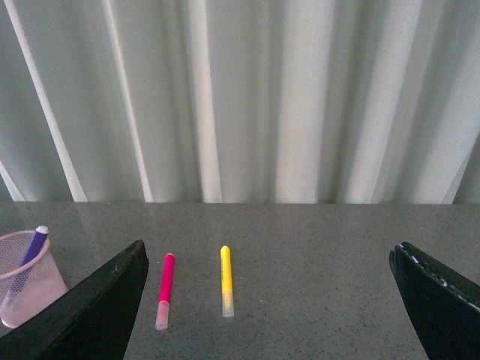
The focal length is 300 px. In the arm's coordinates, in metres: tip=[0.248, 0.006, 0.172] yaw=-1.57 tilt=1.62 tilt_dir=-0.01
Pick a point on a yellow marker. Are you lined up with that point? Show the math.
Yellow marker: pixel (227, 289)
Where the gripper would land if lowered vertically: below the image
Error right in the image ≈ -0.033 m
Error up in the image ≈ 0.237 m
Image right, in the arm's axes = (cos(yaw), sin(yaw)) = (cos(-1.57), sin(-1.57)) = (0.001, -1.000)
Image up, in the arm's axes = (-sin(yaw), cos(yaw)) = (1.000, 0.001)
Move = error right · image right + error up · image up = -0.033 · (0.001, -1.000) + 0.237 · (1.000, 0.001) = (0.237, 0.033) m
New position = tip + move = (0.248, 0.006) + (0.237, 0.033) = (0.485, 0.039) m
Distance to move = √(0.237² + 0.033²) = 0.239 m
Lined up (within 0.02 m)? 0.239 ≥ 0.02, so no
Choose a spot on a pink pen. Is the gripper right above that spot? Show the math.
Pink pen: pixel (169, 262)
Where the gripper would land if lowered vertically: below the image
Error right in the image ≈ -0.129 m
Error up in the image ≈ 0.291 m
Image right, in the arm's axes = (cos(yaw), sin(yaw)) = (cos(-1.57), sin(-1.57)) = (0.001, -1.000)
Image up, in the arm's axes = (-sin(yaw), cos(yaw)) = (1.000, 0.001)
Move = error right · image right + error up · image up = -0.129 · (0.001, -1.000) + 0.291 · (1.000, 0.001) = (0.291, 0.129) m
New position = tip + move = (0.248, 0.006) + (0.291, 0.129) = (0.539, 0.135) m
Distance to move = √(0.291² + 0.129²) = 0.318 m
Lined up (within 0.02 m)? 0.318 ≥ 0.02, so no
